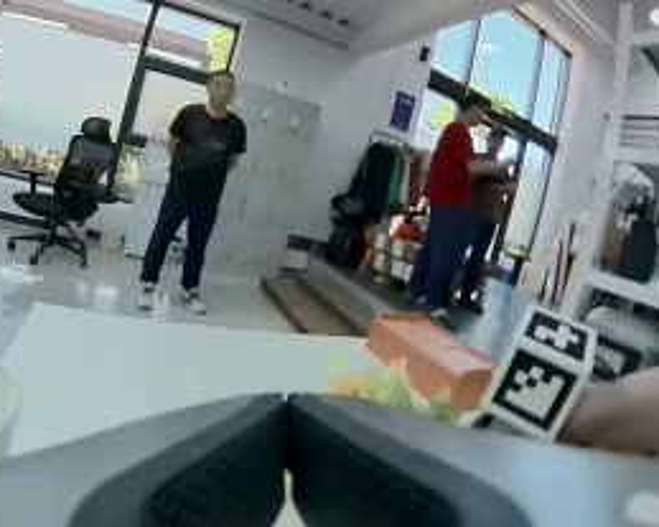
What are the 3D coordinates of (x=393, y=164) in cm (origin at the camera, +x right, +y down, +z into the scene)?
(70.2, -105.8, 405.0)

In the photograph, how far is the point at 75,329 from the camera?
0.519 metres

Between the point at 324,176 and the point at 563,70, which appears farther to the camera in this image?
the point at 563,70

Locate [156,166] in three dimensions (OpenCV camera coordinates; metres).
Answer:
(-1.493, -0.819, 3.023)

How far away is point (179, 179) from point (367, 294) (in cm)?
179.5

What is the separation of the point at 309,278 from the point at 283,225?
0.580m

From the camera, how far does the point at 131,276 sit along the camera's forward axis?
276.7 centimetres

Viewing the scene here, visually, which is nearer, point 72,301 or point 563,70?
point 72,301

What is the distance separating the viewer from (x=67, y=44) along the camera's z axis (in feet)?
9.391

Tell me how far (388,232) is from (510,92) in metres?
3.442

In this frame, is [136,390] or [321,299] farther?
[321,299]

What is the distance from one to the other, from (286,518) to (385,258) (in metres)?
3.442

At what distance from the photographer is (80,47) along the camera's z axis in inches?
115.24

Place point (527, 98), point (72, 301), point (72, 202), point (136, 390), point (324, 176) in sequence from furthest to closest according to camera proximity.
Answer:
point (527, 98) → point (324, 176) → point (72, 202) → point (72, 301) → point (136, 390)

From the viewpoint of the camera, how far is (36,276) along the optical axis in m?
2.179

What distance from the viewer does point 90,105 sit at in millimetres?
3151

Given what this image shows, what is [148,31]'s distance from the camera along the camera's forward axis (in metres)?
3.176

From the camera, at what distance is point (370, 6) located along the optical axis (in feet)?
10.681

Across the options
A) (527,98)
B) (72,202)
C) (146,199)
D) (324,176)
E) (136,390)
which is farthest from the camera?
(527,98)

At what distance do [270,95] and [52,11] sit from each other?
8.018 feet

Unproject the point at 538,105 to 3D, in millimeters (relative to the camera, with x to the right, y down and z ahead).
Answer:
(3498, -2475, 5682)

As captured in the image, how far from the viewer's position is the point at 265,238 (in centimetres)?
367.9

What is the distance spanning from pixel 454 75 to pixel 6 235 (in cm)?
559.5
